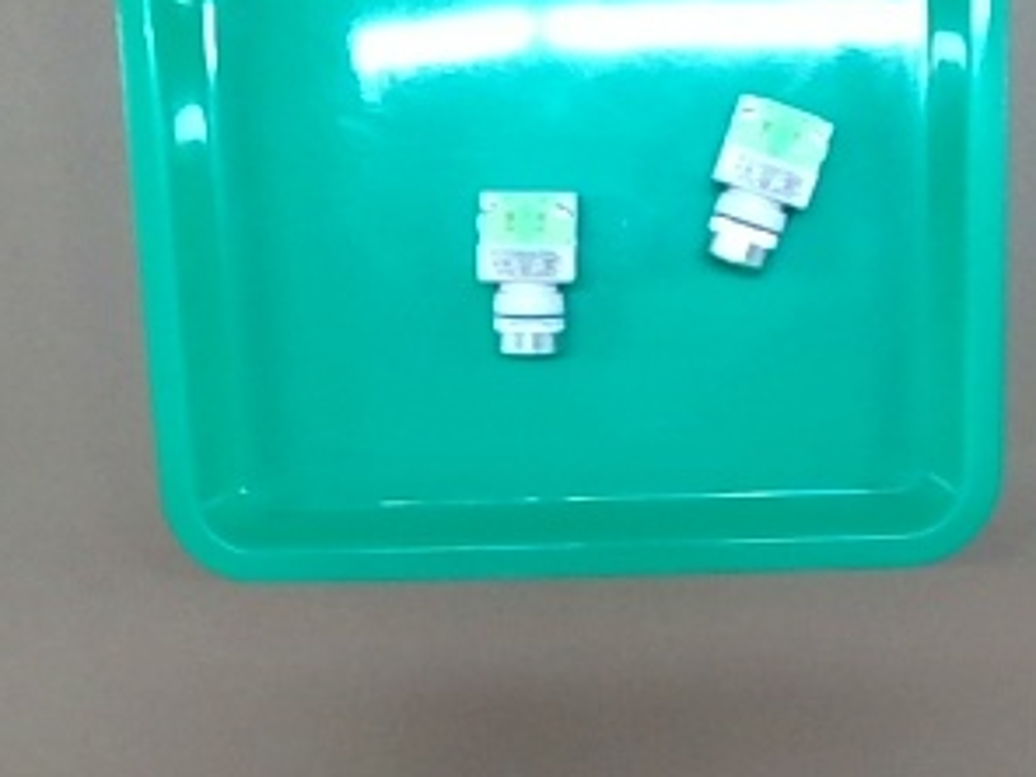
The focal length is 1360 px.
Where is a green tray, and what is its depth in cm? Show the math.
Position in the image: (355, 57)
Endpoints: (137, 239), (1001, 212)
Size in pixels = sqrt((1001 - 137)^2 + (239 - 212)^2) = 864 px
Physical size: about 33.1 cm
Distance = focal length * physical size / size in pixels = 1360 * 33.1 / 864 = 52.1 cm
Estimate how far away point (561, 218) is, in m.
0.527
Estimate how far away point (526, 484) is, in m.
0.564
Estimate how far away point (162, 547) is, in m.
0.573
